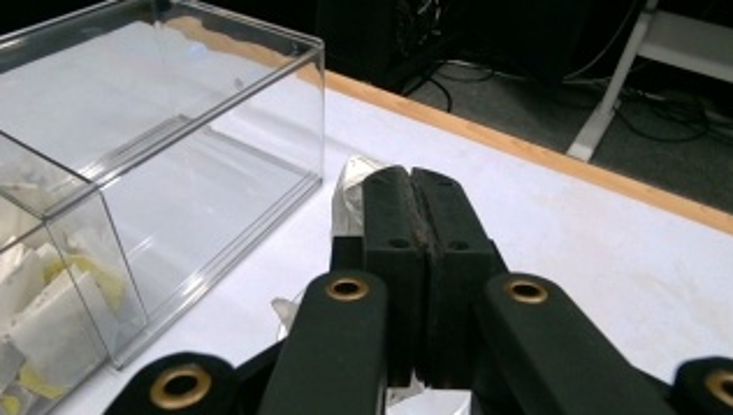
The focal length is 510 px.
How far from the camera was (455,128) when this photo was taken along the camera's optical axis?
0.479m

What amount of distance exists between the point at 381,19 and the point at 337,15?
0.134m

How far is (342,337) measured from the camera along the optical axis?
6.4cm

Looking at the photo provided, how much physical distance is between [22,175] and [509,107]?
1.766 m

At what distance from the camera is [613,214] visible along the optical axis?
375mm

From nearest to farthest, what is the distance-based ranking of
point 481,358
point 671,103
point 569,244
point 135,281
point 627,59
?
1. point 481,358
2. point 135,281
3. point 569,244
4. point 627,59
5. point 671,103

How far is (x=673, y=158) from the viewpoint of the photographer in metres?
1.642

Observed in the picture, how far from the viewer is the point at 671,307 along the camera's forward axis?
0.314m

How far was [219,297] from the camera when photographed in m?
0.298

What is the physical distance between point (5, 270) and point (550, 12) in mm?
1687

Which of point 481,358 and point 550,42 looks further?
point 550,42

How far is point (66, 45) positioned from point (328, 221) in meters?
0.203

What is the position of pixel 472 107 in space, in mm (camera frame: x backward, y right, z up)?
(-1789, 376, 356)

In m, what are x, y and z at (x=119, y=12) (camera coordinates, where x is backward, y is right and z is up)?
(-0.339, -0.169, 0.133)

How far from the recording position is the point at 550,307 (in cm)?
6.9

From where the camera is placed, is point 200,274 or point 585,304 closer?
point 200,274

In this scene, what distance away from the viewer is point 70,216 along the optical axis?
0.638 ft
